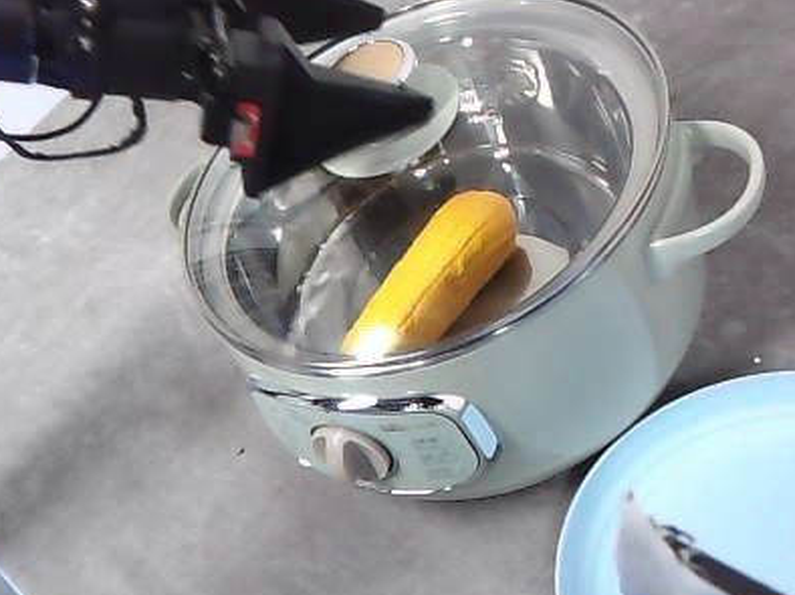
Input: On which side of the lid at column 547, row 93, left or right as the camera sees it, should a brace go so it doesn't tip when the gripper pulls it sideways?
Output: left
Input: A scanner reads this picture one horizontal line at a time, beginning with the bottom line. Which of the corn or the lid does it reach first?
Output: the corn
